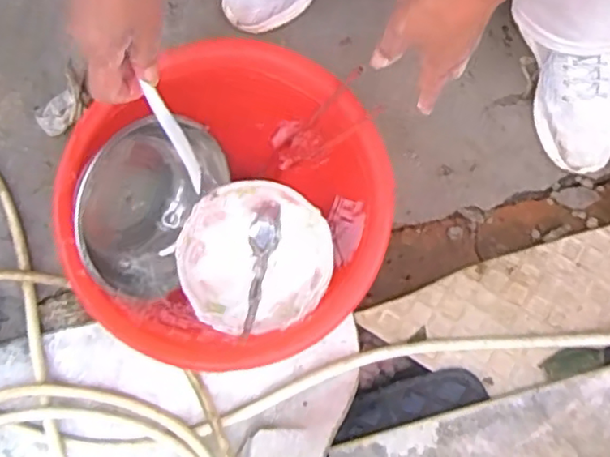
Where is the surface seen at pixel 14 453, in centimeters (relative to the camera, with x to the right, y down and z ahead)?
(-34.0, 26.3, 73.1)

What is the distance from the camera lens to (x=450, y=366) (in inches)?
29.53

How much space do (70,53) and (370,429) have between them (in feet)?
2.034

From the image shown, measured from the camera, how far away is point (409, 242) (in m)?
0.801

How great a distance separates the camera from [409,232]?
802mm

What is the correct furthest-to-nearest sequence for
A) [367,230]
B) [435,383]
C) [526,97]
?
[526,97], [435,383], [367,230]

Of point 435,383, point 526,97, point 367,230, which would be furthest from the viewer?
point 526,97

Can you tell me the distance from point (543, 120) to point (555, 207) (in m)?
0.114

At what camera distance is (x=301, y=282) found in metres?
0.705

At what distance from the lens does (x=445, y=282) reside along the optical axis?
30.52 inches

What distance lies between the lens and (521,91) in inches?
32.69

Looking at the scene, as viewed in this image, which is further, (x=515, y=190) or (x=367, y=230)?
(x=515, y=190)

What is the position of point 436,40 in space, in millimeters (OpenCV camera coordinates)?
(99, -142, 469)

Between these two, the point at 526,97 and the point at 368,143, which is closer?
the point at 368,143

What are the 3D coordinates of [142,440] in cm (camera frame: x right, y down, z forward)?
(-19.4, 25.3, 74.7)

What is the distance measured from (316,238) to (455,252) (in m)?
0.200

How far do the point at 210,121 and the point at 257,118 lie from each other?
0.056m

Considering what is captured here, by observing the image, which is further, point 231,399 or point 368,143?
point 231,399

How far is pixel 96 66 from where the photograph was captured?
0.477 metres

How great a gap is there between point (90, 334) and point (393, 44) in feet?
1.626

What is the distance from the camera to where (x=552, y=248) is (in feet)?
2.555

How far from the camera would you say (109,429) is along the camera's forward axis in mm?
731

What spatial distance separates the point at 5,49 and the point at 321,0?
1.407 ft
